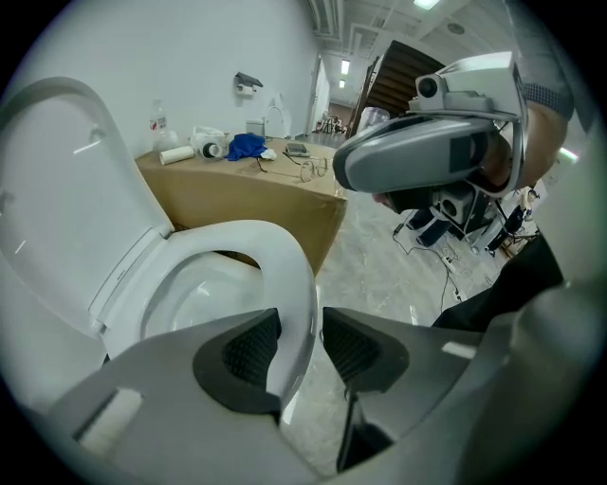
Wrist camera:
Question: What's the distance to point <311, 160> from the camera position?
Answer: Roughly 16.6 in from the viewpoint.

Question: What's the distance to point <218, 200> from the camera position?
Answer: Roughly 12.2 in from the viewpoint.

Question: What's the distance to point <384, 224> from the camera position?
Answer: Roughly 57.1 in from the viewpoint.

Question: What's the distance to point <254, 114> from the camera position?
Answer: Roughly 40.8 in from the viewpoint.

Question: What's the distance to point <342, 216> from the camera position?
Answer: Roughly 11.3 in from the viewpoint.

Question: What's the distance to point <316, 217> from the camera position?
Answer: Roughly 11.3 in from the viewpoint.

